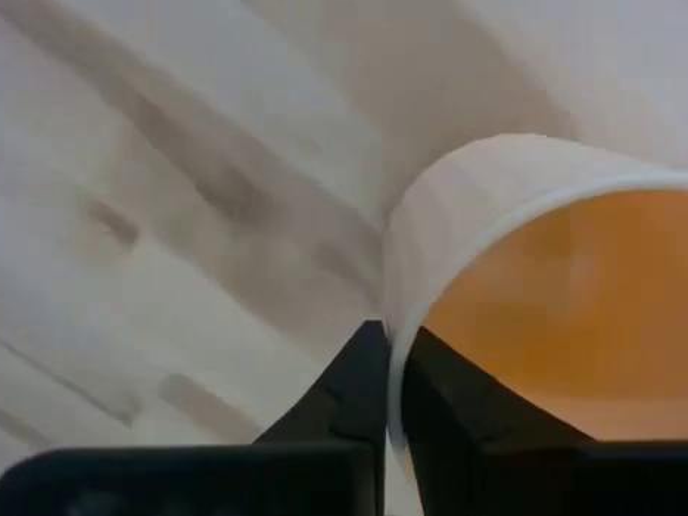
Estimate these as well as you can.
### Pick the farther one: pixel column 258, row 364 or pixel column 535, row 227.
Pixel column 258, row 364

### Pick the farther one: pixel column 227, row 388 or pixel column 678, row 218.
Pixel column 227, row 388

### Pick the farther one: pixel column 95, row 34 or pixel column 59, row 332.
Pixel column 59, row 332

